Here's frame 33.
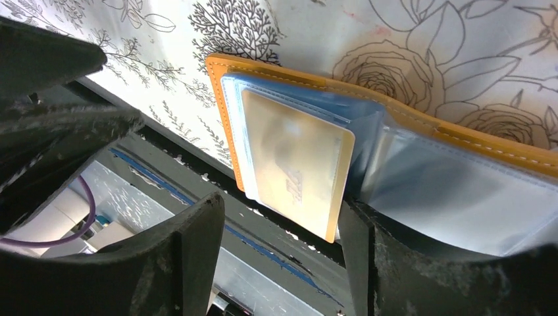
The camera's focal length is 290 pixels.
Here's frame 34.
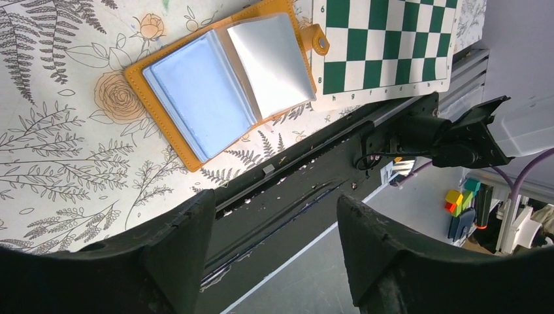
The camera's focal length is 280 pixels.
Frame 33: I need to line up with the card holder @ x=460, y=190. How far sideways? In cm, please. right: 6.6 centimetres
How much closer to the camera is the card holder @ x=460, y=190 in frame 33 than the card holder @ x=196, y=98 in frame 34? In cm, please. 13.6 centimetres
